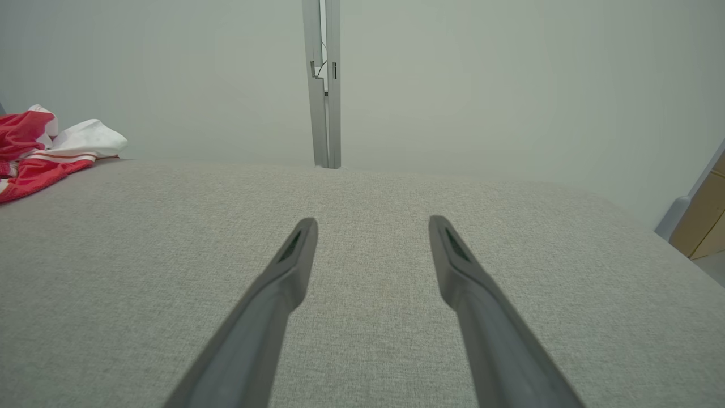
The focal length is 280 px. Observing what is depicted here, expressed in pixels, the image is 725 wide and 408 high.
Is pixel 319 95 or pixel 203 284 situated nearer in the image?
pixel 203 284

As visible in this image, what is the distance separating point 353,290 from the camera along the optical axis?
23.8 cm

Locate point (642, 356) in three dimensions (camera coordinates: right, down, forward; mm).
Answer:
(212, 117, 199)

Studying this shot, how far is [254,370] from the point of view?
57 millimetres

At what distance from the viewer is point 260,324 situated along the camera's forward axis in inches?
2.56

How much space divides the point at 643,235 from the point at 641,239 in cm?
1.7

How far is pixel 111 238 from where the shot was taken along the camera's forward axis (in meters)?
0.283

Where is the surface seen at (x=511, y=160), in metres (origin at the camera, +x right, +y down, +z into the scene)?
(0.393, -0.112, 0.728)

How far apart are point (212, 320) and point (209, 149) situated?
2.329 feet

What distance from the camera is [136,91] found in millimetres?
726

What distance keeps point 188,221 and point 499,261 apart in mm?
335

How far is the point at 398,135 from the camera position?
0.725m

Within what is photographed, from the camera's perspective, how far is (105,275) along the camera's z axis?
9.50 inches

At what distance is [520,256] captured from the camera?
28.6 cm

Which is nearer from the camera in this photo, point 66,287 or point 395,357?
point 395,357

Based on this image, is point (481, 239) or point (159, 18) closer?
point (481, 239)

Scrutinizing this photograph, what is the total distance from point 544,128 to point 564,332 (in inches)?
24.46

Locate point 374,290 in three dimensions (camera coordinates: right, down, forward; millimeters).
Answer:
(10, 75, 239)

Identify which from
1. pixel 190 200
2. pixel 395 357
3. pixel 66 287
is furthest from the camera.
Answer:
pixel 190 200

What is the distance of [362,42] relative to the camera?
2.048 ft

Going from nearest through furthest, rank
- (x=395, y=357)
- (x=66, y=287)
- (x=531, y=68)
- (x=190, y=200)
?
(x=395, y=357) < (x=66, y=287) < (x=190, y=200) < (x=531, y=68)

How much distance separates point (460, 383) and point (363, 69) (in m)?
0.643

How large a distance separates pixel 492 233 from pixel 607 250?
12.9 centimetres
